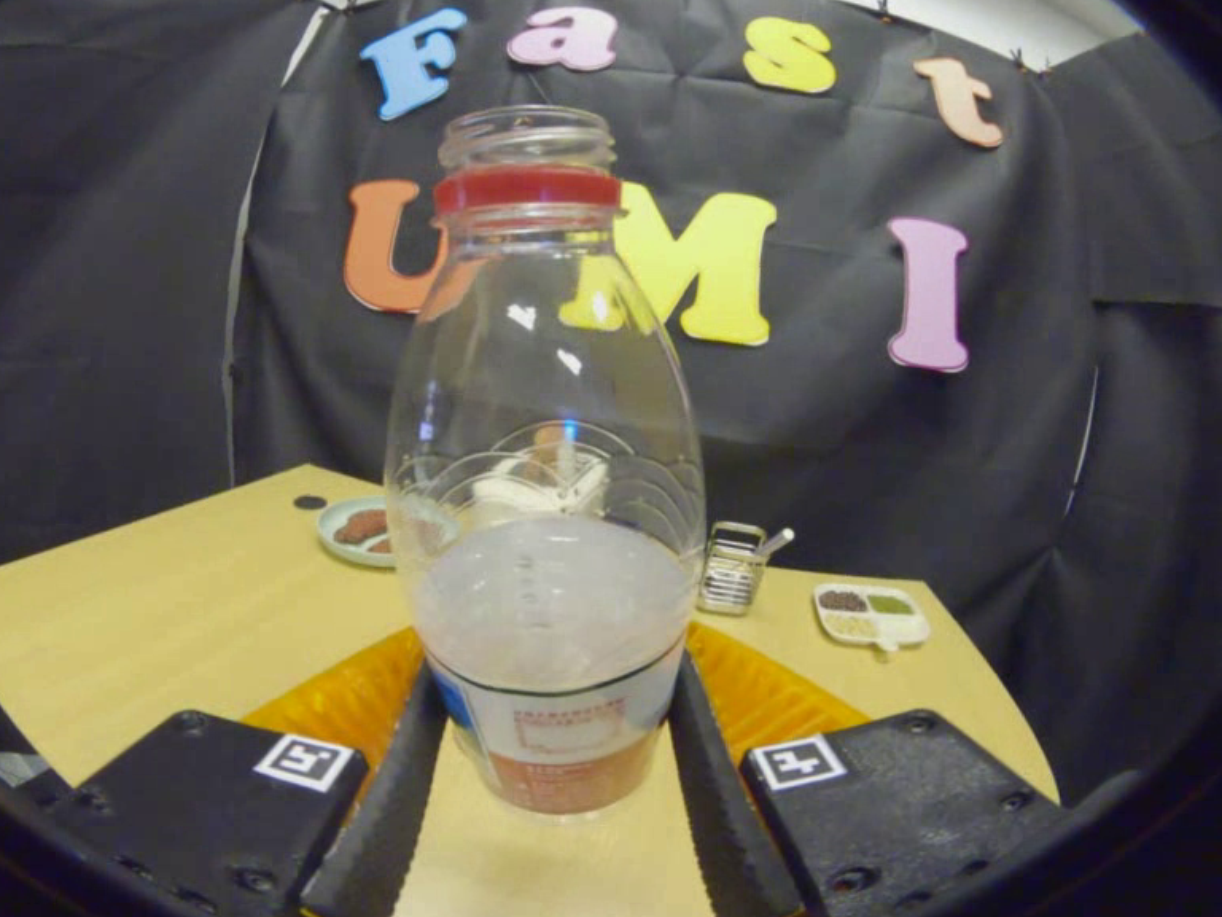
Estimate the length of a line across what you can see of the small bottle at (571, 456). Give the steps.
Actual size ≈ 6.0 cm
Opposite edges: (385, 481), (697, 440)
Size in the image = √((697 - 385)² + (481 - 440)²) = 315 px
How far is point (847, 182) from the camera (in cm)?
73.1
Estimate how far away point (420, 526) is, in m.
0.092
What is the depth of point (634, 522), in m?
0.089
